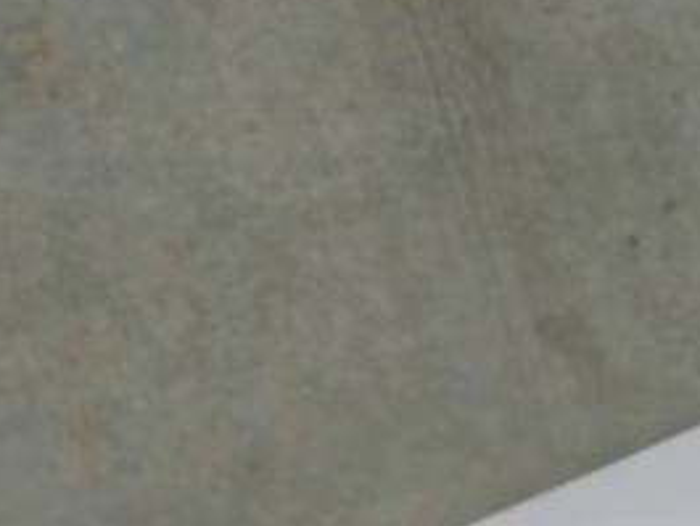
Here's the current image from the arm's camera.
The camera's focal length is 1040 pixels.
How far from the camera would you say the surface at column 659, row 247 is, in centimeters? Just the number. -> 74.6
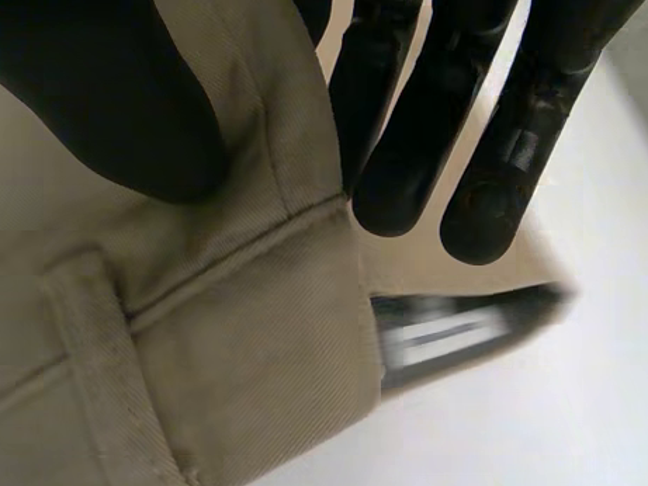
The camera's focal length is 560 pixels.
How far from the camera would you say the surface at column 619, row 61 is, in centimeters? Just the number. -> 63.0
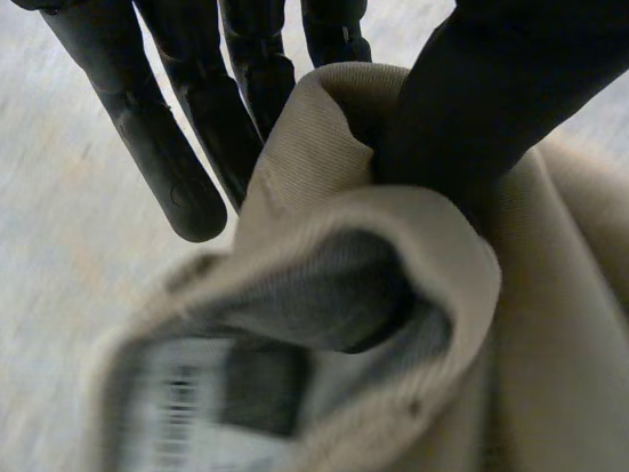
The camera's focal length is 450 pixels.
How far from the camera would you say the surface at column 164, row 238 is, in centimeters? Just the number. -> 60.7
